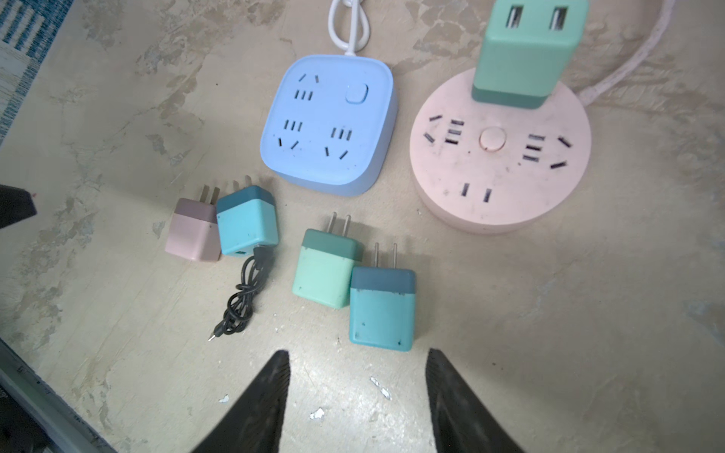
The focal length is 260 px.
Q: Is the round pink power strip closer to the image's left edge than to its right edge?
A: no
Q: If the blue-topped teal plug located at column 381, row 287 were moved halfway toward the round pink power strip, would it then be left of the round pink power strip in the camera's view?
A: yes
